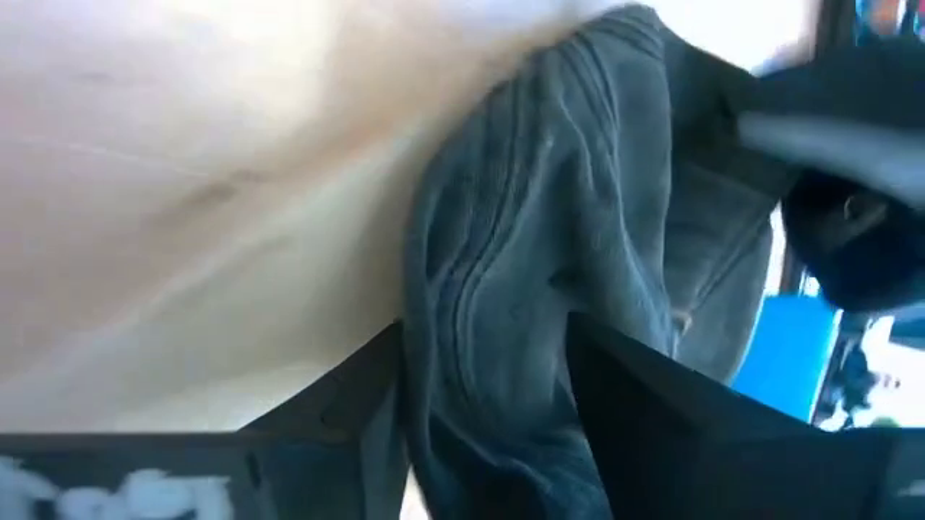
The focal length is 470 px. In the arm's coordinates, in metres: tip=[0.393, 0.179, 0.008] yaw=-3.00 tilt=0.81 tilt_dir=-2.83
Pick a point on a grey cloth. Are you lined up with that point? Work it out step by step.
Grey cloth: at (549, 289)
Spot straight below the gripper: (501, 338)
Gap right in the image ≈ 0.016 m
Gap up in the image ≈ 0.009 m
Image right, in the arm's axes = (cos(yaw), sin(yaw)) = (cos(-3.00), sin(-3.00)) = (-0.990, -0.141)
Image up, in the arm's axes = (-sin(yaw), cos(yaw)) = (0.141, -0.990)
Move = gap right × image right + gap up × image up = 0.016 × (-0.990, -0.141) + 0.009 × (0.141, -0.990) = (-0.015, -0.011) m
Goal = tip + move = (0.393, 0.179) + (-0.015, -0.011) = (0.378, 0.168) m
Distance to move = √((-0.015)² + (-0.011)²) = 0.019 m
Lined up (within 0.02 m)? 0.019 < 0.02, so yes
